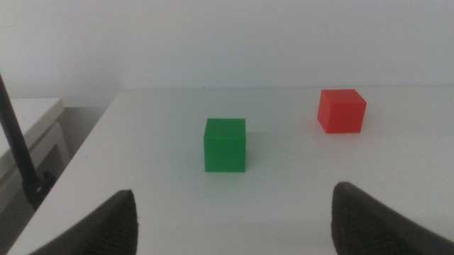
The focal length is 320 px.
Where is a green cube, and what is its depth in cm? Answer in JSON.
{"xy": [226, 144], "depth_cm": 38.6}
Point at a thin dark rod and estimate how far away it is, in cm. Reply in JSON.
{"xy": [15, 134], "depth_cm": 37.6}
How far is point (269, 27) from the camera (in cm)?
59.0
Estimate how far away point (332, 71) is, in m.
0.63
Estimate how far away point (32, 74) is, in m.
0.63
